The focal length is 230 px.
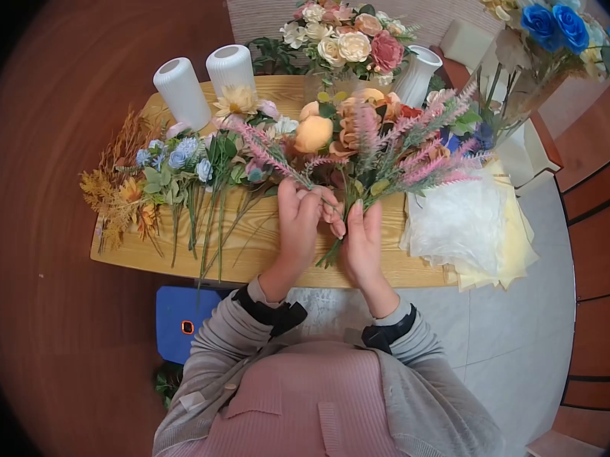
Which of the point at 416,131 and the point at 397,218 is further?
the point at 397,218

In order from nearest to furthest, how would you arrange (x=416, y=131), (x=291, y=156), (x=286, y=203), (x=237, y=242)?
(x=416, y=131)
(x=286, y=203)
(x=291, y=156)
(x=237, y=242)

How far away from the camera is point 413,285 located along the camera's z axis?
41.7cm

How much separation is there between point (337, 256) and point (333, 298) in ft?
0.741

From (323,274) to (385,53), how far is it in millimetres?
402

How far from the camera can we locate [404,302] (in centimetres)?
34.4

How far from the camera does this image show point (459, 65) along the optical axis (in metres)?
0.987

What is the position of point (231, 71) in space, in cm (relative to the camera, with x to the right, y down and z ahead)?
(-15.4, -31.4, 37.4)

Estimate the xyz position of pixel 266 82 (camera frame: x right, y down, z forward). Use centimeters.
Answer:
(-12.0, -42.2, 57.4)

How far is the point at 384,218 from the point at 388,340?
0.798 feet

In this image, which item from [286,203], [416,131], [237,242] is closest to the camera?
[416,131]

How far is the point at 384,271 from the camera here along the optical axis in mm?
431

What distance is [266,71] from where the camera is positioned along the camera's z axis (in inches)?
52.78

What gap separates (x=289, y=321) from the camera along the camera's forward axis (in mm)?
349

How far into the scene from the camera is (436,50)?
104.8 centimetres

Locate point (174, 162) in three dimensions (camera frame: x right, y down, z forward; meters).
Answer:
(-0.252, -0.125, 0.384)

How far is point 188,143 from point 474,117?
0.611 metres

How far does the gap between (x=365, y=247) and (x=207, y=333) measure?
0.910ft

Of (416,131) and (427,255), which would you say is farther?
(427,255)

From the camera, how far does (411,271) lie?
1.405ft

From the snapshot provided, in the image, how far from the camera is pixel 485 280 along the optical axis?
408 millimetres

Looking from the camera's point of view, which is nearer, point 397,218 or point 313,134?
point 313,134

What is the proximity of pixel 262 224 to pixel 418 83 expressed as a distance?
44.1cm
